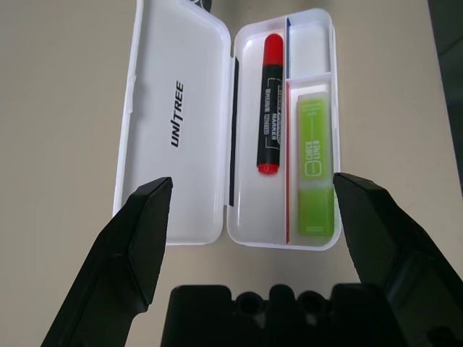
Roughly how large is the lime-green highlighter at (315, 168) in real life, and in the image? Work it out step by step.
Real size ≈ 11.1 cm
Endpoints: (315, 93), (316, 235)
Size in pixels = √((316 - 315)² + (235 - 93)²) = 142 px
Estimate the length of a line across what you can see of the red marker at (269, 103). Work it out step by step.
Real size ≈ 1.7 cm
Endpoints: (261, 103), (281, 104)
Size in pixels = √((281 - 261)² + (104 - 103)²) = 20 px
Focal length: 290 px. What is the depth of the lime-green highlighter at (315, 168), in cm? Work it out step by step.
Depth = focal length × real size / size in pixels = 290 × 11.1 / 142 = 22.7 cm
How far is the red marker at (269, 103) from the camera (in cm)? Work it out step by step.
Depth = focal length × real size / size in pixels = 290 × 1.7 / 20 = 24.6 cm
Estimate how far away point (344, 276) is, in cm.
20.0
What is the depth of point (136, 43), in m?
0.200
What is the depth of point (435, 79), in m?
0.205
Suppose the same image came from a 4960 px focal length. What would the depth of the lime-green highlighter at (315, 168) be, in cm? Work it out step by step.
Depth = focal length × real size / size in pixels = 4960 × 11.1 / 142 = 387.7 cm
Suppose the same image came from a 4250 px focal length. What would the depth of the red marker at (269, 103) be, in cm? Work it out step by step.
Depth = focal length × real size / size in pixels = 4250 × 1.7 / 20 = 361.2 cm
